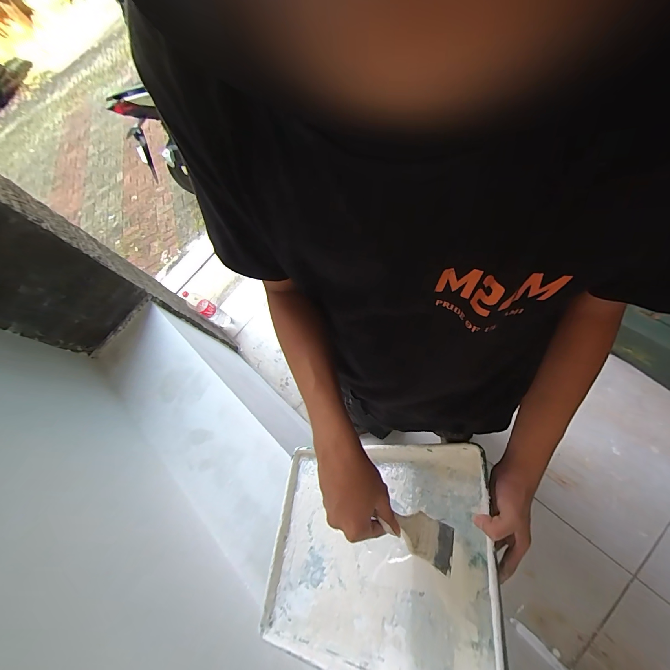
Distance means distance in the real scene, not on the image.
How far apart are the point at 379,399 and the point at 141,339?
1121 millimetres

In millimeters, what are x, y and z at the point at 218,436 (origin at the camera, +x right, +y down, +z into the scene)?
(-339, 297, 900)

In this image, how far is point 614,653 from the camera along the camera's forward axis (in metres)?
0.863

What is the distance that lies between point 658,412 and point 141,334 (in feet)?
6.089

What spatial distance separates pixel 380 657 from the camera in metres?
0.391

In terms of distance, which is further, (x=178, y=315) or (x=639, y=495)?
(x=178, y=315)

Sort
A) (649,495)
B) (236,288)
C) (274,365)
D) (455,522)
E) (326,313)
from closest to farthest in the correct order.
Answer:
(326,313) < (455,522) < (649,495) < (274,365) < (236,288)

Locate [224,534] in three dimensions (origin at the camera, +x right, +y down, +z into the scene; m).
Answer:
(-0.266, 0.481, 0.746)

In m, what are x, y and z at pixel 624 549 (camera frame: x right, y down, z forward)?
(0.887, 0.658, 0.948)

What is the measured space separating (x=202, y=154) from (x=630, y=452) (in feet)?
4.721

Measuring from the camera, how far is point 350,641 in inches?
16.40

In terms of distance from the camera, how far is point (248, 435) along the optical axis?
0.888 meters

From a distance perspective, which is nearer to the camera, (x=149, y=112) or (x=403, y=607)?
(x=403, y=607)

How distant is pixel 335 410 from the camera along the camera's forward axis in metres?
0.334

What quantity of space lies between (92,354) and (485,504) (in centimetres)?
129.9

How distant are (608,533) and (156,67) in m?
1.473

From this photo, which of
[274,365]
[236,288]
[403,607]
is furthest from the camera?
[236,288]

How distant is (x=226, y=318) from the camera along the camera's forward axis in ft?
6.053

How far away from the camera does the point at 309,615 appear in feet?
1.497

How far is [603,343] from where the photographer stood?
0.340m

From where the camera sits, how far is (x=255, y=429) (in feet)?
2.911

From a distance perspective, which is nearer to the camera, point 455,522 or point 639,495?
point 455,522

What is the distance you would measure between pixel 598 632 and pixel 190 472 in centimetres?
124.8
